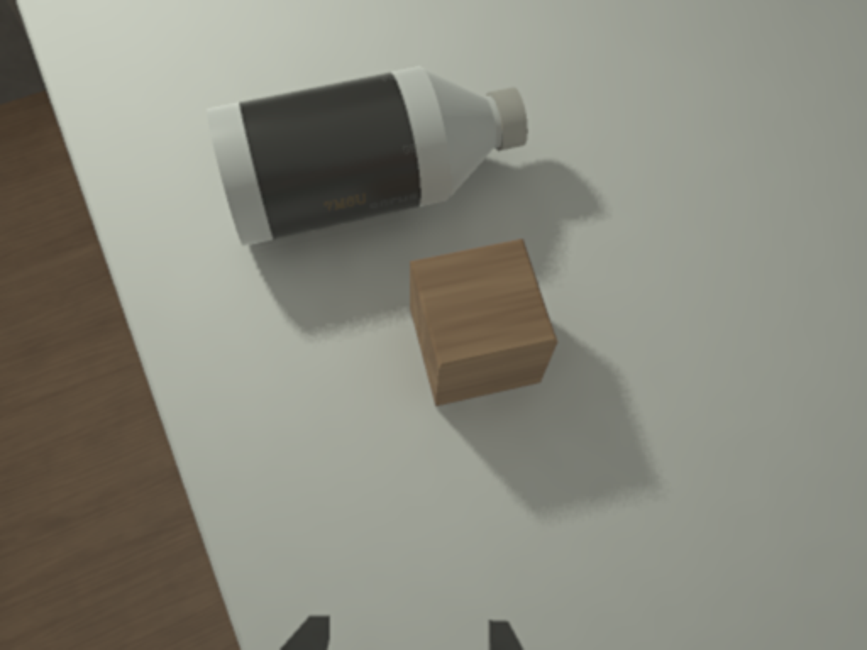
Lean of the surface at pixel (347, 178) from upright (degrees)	34
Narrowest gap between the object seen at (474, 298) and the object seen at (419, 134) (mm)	43
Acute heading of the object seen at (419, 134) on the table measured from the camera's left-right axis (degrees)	16
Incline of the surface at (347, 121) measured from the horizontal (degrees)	12
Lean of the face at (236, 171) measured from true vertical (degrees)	57
